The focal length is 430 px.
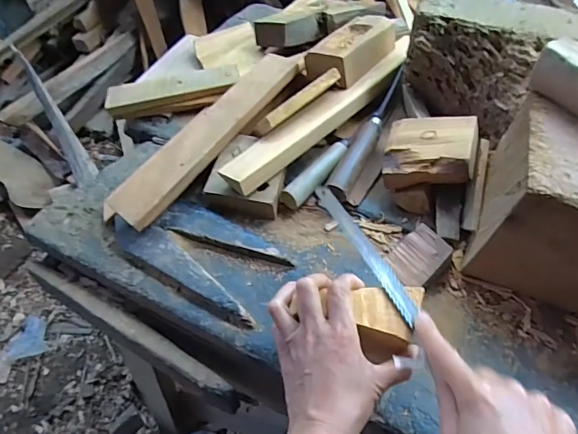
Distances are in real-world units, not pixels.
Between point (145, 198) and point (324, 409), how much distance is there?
1.047 ft

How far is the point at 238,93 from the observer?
0.600 m

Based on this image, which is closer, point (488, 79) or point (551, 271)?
point (551, 271)

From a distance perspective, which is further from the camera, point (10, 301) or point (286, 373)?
point (10, 301)

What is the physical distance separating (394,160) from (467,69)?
0.497 ft

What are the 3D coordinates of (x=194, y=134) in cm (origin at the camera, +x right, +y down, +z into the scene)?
(-12.1, -10.7, 57.8)

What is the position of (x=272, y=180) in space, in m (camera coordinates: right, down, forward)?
(-0.020, -0.045, 0.542)

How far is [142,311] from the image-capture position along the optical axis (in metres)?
0.536

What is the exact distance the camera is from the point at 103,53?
148.1cm

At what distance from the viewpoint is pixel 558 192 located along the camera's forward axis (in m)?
0.347

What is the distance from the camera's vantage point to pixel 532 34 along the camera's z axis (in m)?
0.483

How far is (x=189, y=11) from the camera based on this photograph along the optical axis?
1452 millimetres

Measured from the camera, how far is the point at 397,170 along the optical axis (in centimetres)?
51.7

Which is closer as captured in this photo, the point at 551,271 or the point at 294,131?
the point at 551,271

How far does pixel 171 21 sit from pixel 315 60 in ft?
3.674

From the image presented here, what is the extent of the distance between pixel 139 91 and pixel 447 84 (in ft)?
1.474

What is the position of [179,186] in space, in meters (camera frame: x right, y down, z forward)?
(-0.132, -0.037, 0.542)

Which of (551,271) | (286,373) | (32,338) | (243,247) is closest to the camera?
(286,373)

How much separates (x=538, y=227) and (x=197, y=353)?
1.230ft

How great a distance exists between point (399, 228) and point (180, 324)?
280mm

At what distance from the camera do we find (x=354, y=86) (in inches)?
24.19

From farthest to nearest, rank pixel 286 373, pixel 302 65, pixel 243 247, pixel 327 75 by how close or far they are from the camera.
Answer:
pixel 302 65 → pixel 327 75 → pixel 243 247 → pixel 286 373

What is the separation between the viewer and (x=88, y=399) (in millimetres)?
1080
